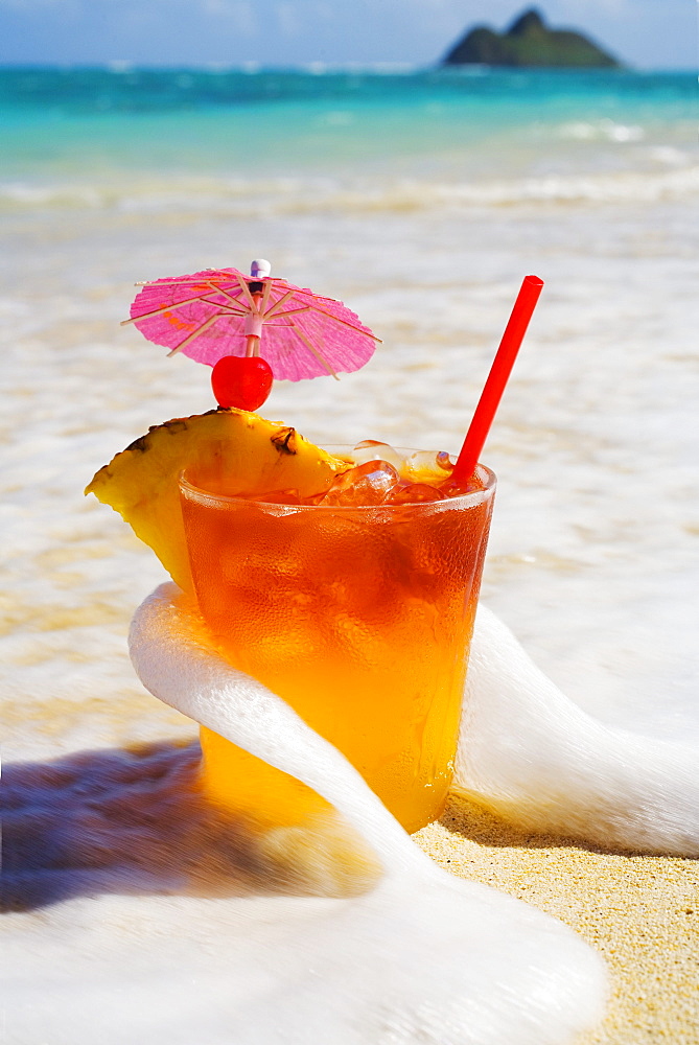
In the real world, how long is the glass rim?
Answer:
Approx. 90mm
Before I do anything, I need to know how wide the orange cocktail drink is.
Answer:
Approx. 98mm
Report the point-to-point distance between the pineapple wedge at (x=210, y=462) and the ice cube at (x=363, y=485).
Answer:
Approx. 48mm
